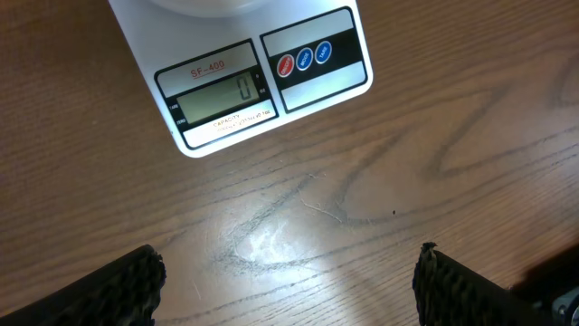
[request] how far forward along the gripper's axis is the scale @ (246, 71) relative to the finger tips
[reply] 0.133 m more.
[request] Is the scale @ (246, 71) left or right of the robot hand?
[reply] Going by the photo, left.
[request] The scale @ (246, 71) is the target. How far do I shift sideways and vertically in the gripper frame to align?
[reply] Move the gripper 0.030 m left and 0.041 m up.
